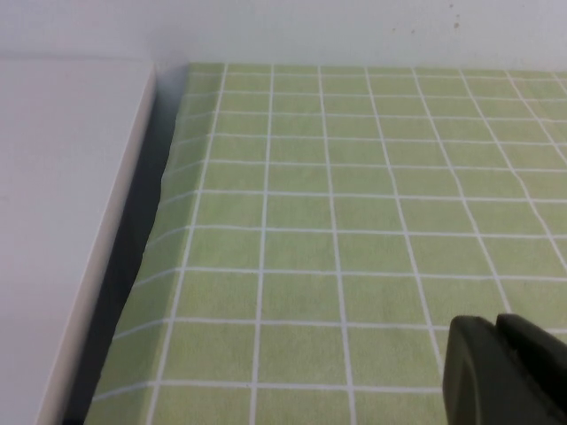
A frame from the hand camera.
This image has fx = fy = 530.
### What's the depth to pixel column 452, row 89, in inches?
22.0 inches

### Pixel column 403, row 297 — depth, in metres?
0.330 metres

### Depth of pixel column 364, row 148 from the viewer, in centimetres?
46.3 centimetres

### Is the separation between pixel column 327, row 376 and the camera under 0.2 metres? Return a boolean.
False

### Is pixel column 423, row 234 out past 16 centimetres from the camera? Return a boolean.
True

